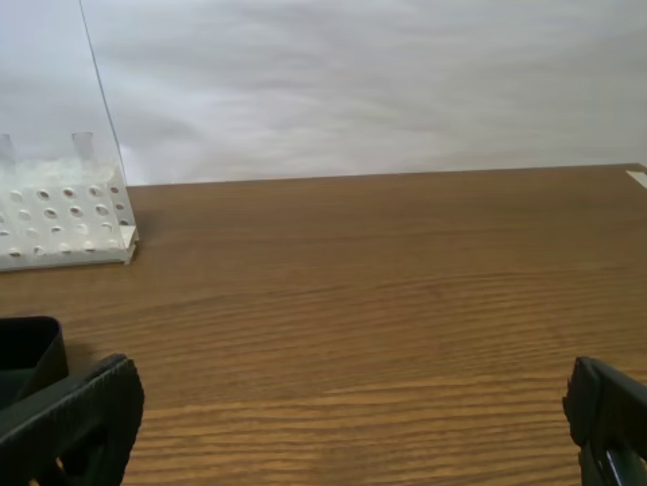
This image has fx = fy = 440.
Is point x=411, y=443 further back in the scene than point x=473, y=253? Yes or no? no
Find the depth of the test tubes at x=82, y=143. 0.476 metres
Checking: how far is point x=236, y=288 from my camera right now? 0.422 metres
What distance is point x=483, y=412 from the camera at? 0.293 metres
depth from camera for point x=642, y=288 0.405 metres
Depth to point x=580, y=78, please. 0.606 metres
